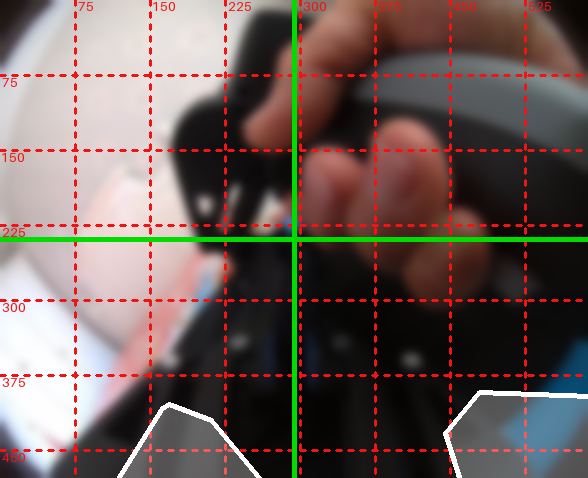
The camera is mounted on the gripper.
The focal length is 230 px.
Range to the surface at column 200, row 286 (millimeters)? Roughly 642 mm.
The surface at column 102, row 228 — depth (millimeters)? Roughly 883 mm.
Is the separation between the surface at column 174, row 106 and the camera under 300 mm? No.
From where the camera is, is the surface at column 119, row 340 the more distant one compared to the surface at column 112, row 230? Yes.
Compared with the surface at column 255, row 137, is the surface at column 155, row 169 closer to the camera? No.
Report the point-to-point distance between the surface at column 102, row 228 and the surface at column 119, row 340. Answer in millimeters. Roughly 1164 mm.
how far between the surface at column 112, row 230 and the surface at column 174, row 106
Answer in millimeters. Roughly 686 mm.
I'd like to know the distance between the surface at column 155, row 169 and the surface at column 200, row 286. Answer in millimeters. Roughly 597 mm.
